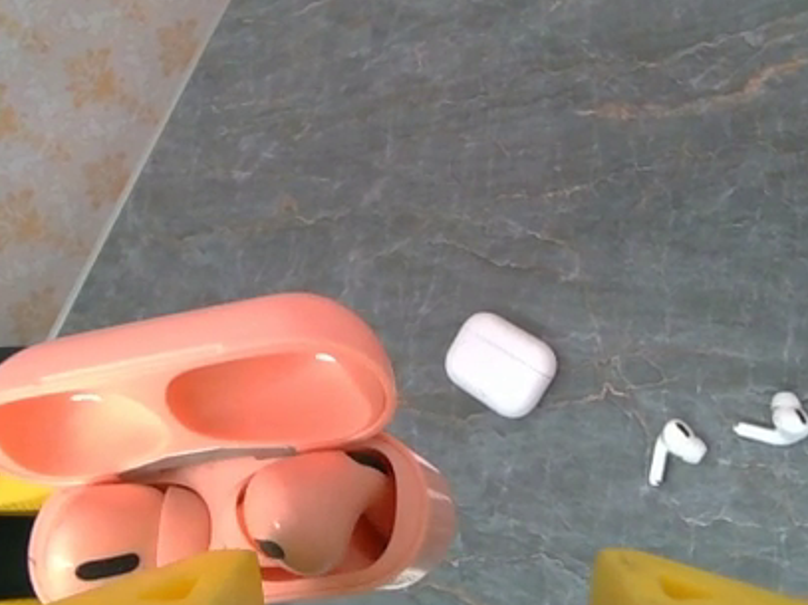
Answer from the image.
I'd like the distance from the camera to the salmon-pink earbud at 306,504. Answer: Close to 98 mm.
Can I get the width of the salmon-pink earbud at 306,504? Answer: Close to 14 mm.
